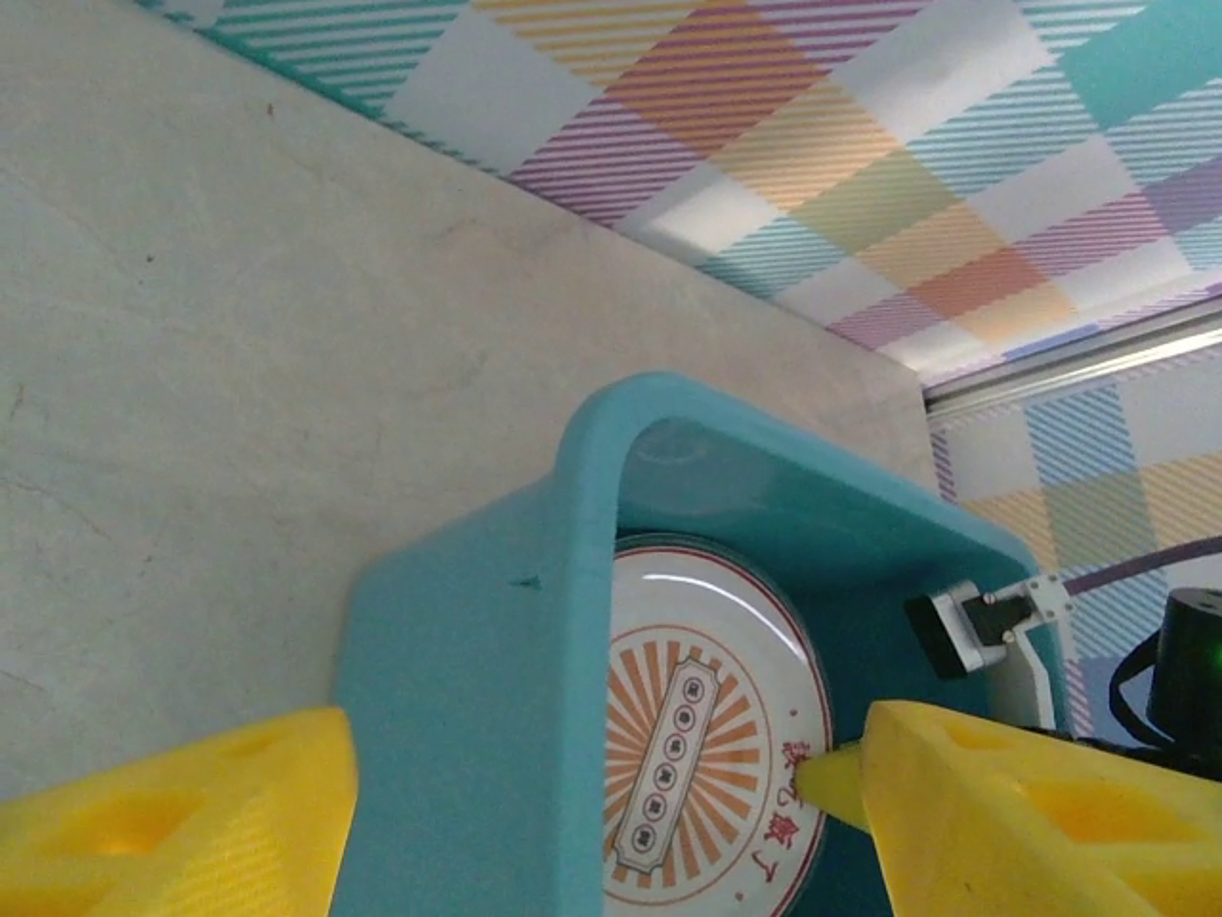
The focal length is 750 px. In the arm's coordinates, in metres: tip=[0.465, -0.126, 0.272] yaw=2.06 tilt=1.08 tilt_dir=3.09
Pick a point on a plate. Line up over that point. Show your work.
Plate: at (718, 707)
Spot straight below the gripper: (114, 768)
Gap right in the picture ≈ 0.211 m
Gap up in the picture ≈ 0.026 m
Picture right, in the arm's axes = (cos(yaw), sin(yaw)) = (cos(2.06), sin(2.06)) = (-0.470, 0.883)
Picture up, in the arm's axes = (-sin(yaw), cos(yaw)) = (-0.883, -0.470)
Move = gap right * picture right + gap up * picture up = 0.211 * (-0.470, 0.883) + 0.026 * (-0.883, -0.470) = (-0.122, 0.174) m
New position = tip + move = (0.465, -0.126) + (-0.122, 0.174) = (0.343, 0.048) m
Length of the move = sqrt((-0.122)^2 + 0.174^2) = 0.213 m
Already lined up (within 0.02 m)? 0.213 >= 0.02, so no
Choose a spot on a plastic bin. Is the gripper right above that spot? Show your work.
Plastic bin: at (472, 658)
Spot straight below the gripper: (114, 768)
Gap right in the picture ≈ 0.059 m
Gap up in the picture ≈ 0.030 m
Picture right, in the arm's axes = (cos(yaw), sin(yaw)) = (cos(2.06), sin(2.06)) = (-0.470, 0.883)
Picture up, in the arm's axes = (-sin(yaw), cos(yaw)) = (-0.883, -0.470)
Move = gap right * picture right + gap up * picture up = 0.059 * (-0.470, 0.883) + 0.030 * (-0.883, -0.470) = (-0.054, 0.038) m
New position = tip + move = (0.465, -0.126) + (-0.054, 0.038) = (0.411, -0.088) m
Length of the move = sqrt((-0.054)^2 + 0.038^2) = 0.066 m
Lined up (within 0.02 m)? 0.066 >= 0.02, so no
